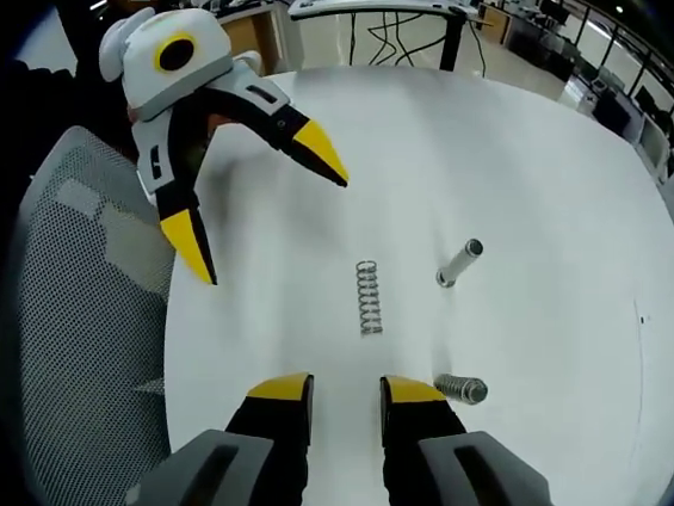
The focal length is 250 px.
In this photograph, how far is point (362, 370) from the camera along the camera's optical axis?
16.4 centimetres

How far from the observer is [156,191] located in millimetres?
125

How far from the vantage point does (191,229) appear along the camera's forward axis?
129mm

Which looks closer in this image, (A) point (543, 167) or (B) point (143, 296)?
(B) point (143, 296)

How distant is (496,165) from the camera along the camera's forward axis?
9.48 inches

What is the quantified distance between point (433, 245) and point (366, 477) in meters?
0.194

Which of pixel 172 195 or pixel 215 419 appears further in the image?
pixel 215 419

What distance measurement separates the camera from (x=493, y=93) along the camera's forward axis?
31.9 centimetres

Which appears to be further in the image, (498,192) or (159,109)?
(498,192)

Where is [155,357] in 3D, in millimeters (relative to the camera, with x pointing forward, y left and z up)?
(189, 183, -101)

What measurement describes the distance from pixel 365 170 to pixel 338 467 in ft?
0.854

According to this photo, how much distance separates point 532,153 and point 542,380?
11.36 inches

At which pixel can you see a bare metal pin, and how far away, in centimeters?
(459, 264), 15.2 centimeters

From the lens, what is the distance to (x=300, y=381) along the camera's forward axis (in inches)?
3.91

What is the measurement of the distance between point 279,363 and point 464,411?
0.144m

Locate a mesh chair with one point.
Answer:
[81, 335]

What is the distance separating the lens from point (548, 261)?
18.7 cm

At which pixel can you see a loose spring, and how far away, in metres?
(369, 295), 0.187 metres

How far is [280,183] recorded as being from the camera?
24.0 centimetres

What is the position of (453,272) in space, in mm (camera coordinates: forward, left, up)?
(165, -83, -13)
